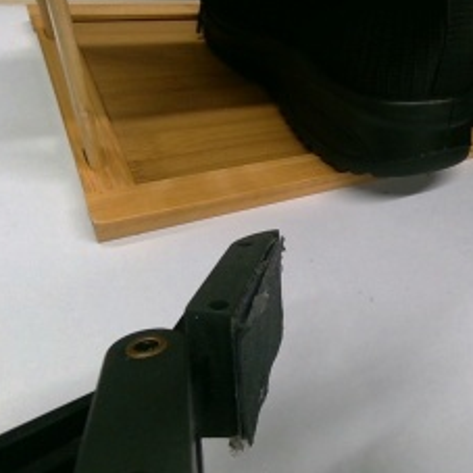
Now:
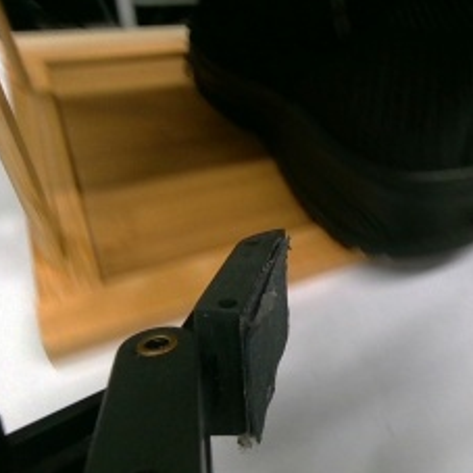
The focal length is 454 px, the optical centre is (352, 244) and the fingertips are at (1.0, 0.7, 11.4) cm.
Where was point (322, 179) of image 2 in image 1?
[317, 111]
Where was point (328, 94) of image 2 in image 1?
[324, 39]
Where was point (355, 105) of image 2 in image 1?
[346, 45]
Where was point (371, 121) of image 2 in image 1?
[359, 58]
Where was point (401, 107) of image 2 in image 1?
[383, 46]
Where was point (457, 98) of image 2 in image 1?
[428, 38]
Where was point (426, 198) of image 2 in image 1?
[403, 124]
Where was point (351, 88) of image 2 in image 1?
[343, 32]
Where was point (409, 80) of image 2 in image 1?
[390, 23]
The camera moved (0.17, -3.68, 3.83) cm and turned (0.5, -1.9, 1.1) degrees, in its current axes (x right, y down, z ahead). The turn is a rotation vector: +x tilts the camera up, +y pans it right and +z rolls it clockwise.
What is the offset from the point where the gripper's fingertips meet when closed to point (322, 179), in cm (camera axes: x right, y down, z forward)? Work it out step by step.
Same point in image 1: (317, 111)
Lens distortion: small
Without the rotation = (317, 111) rotated by (-0.5, 1.9, -1.1) degrees = (330, 116)
Disparity in y = 116 - 179 = -63 px
Pixels from centre = 116 - 244 = -128 px
Depth = (focal length × move down - pixels from centre × move ahead) / disparity = (454 × (-3.68) - (-128) × 3.83) / (-63) = (-1670.72 - (-490.24)) / (-63) = -1180.48 / (-63) = 18.7 cm
Right of the camera = (x - centre x) × depth / focal length = (322 - 352) × 18.7 / 454 = -1.2 cm
Down from the camera = (y - centre y) × depth / focal length = (179 - 244) × 18.7 / 454 = -2.7 cm
From the fingertips = (right, down, depth) - fingertips = (-1.2, -2.7, 18.7) - (1.0, 0.7, 11.4) = (-2.2, -3.4, 7.3) cm
Would the fingertips close on that exact spot? no
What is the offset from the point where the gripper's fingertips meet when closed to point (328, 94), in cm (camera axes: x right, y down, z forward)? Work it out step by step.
Same point in image 1: (324, 39)
Lens distortion: small
Without the rotation = (324, 39) rotated by (-0.5, 1.9, -1.1) degrees = (335, 45)
Disparity in y = 45 - 94 = -49 px
Pixels from centre = 45 - 244 = -199 px
Depth = (focal length × move down - pixels from centre × move ahead) / disparity = (454 × (-3.68) - (-199) × 3.83) / (-49) = (-1670.72 - (-762.17)) / (-49) = -908.55 / (-49) = 18.5 cm
Right of the camera = (x - centre x) × depth / focal length = (328 - 352) × 18.5 / 454 = -1.0 cm
Down from the camera = (y - centre y) × depth / focal length = (94 - 244) × 18.5 / 454 = -6.1 cm
From the fingertips = (right, down, depth) - fingertips = (-1.0, -6.1, 18.5) - (1.0, 0.7, 11.4) = (-2.0, -6.8, 7.1) cm
Would the fingertips close on that exact spot? no
